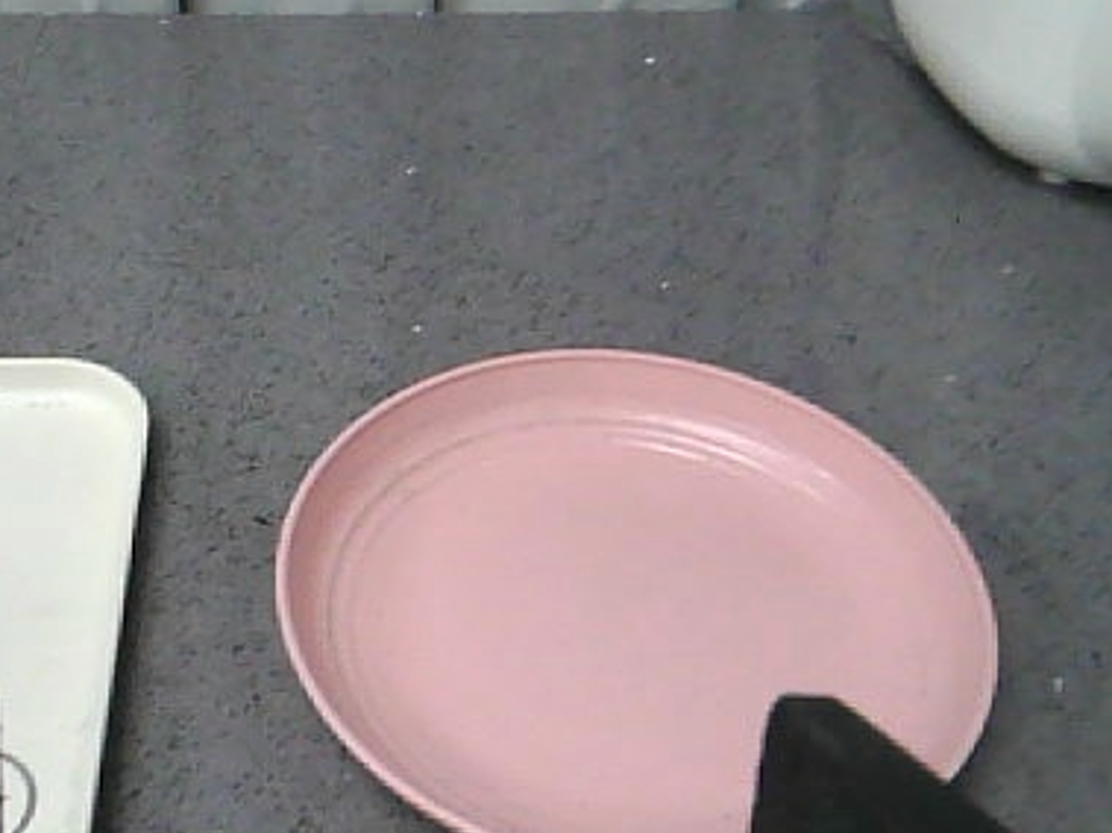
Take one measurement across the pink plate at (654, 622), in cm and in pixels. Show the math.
Physical size ≈ 19.3 cm
Opposite edges: (281, 560), (993, 679)
Size in pixels = √((993 − 281)² + (679 − 560)²) = 722 px
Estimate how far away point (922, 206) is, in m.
0.602
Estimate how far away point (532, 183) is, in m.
0.614
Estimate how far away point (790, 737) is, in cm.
11.3
